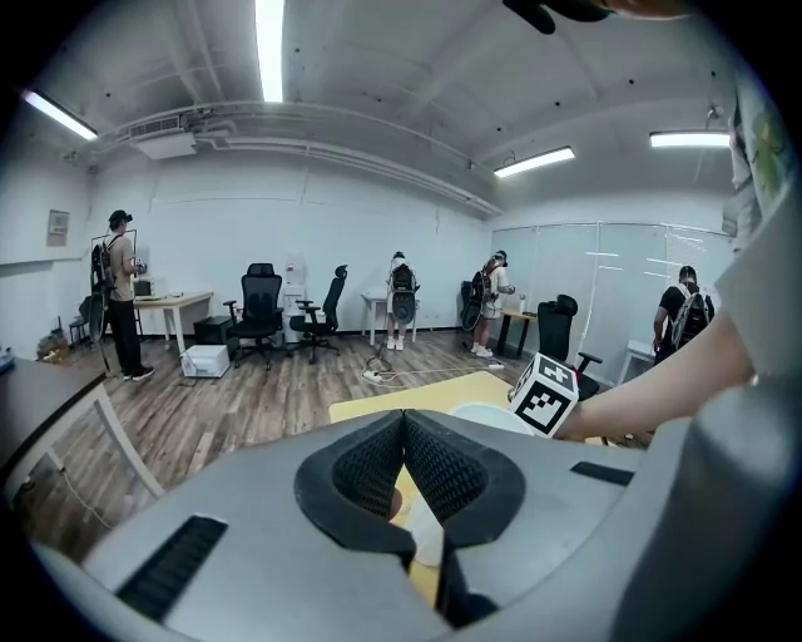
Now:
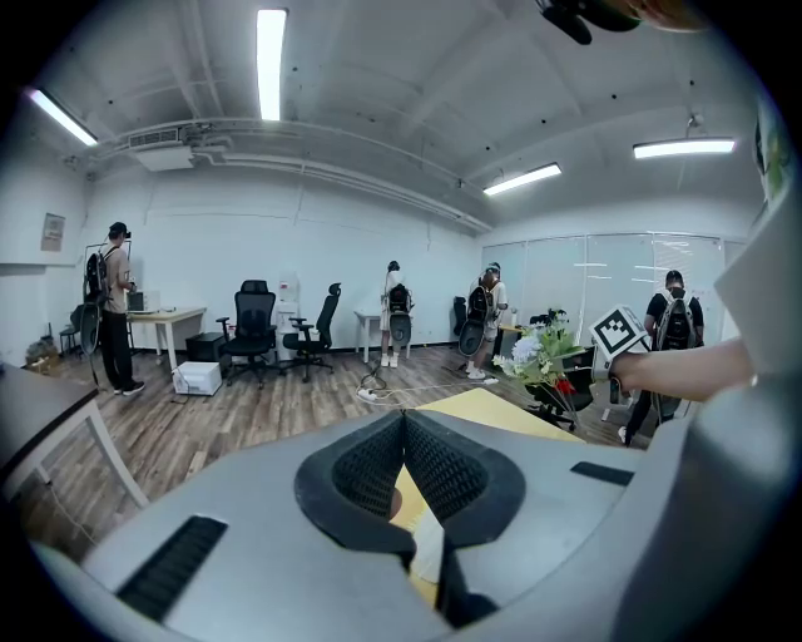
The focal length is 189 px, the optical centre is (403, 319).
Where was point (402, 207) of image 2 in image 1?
[410, 188]
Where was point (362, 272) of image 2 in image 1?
[369, 254]
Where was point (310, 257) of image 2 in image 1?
[316, 240]
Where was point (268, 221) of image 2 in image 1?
[274, 204]
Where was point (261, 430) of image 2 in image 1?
[267, 410]
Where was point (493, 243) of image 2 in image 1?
[503, 227]
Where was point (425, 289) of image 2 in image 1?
[432, 272]
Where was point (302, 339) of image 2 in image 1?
[309, 321]
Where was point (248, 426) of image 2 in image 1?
[255, 407]
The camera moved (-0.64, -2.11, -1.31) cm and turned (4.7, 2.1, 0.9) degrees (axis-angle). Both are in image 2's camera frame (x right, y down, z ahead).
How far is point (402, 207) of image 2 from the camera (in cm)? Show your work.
Same point in image 1: (410, 188)
Lens distortion: too large to triangulate
Depth by eye ≈ 368.7 cm
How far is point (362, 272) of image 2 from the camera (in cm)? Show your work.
Same point in image 1: (369, 254)
Lens distortion: small
With the camera's turn undone = (369, 254) rotated by (-4.7, -2.1, -0.9) degrees = (362, 271)
Shift in y = 271 - 272 = -1 px, too small to triangulate
Depth by eye ≈ 345.8 cm
